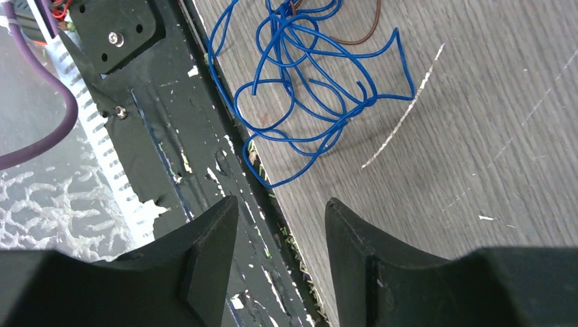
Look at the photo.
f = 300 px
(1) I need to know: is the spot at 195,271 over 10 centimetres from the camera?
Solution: nope
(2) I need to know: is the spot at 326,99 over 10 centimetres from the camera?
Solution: yep
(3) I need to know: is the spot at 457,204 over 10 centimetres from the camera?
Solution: yep
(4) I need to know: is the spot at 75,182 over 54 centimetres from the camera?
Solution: nope
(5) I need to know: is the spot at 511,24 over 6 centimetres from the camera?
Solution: yep
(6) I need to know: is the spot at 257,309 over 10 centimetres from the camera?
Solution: yep
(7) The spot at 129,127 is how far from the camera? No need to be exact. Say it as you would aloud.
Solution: twenty-three centimetres
